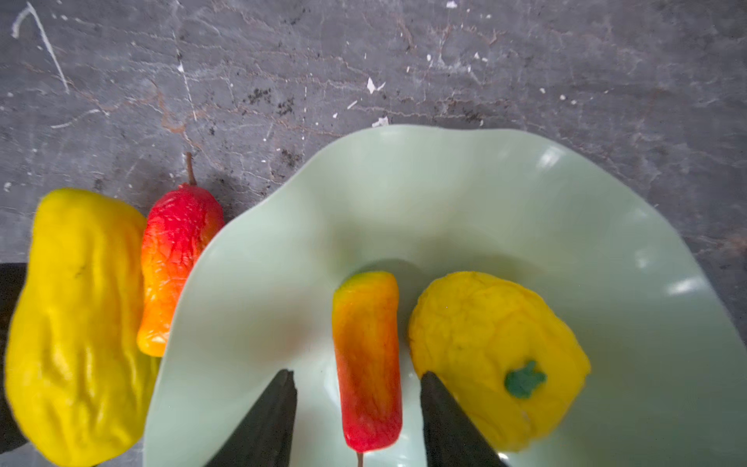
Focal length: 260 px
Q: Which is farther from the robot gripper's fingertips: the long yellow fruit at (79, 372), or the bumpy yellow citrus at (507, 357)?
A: the long yellow fruit
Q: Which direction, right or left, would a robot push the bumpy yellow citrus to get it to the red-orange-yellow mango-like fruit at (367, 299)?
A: left
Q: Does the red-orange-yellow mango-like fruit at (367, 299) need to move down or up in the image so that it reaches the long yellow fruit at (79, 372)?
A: down
